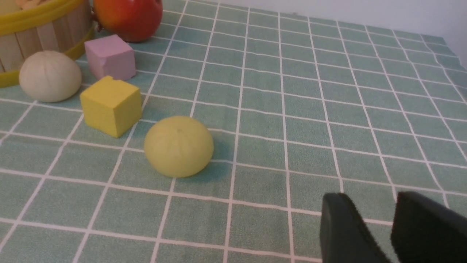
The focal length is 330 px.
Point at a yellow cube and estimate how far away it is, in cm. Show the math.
Pixel: (111, 99)
Endpoints: (82, 92), (140, 118)
Size in the image = √((140 − 82)² + (118 − 92)²) = 64 px
Actual size ≈ 5.4 cm
Distance from the camera = focal length × actual size ÷ size in the image = 330 × 5.4 ÷ 64 = 27.8 cm
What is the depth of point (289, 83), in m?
0.400
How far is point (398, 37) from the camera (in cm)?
53.5
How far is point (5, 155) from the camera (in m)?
0.265
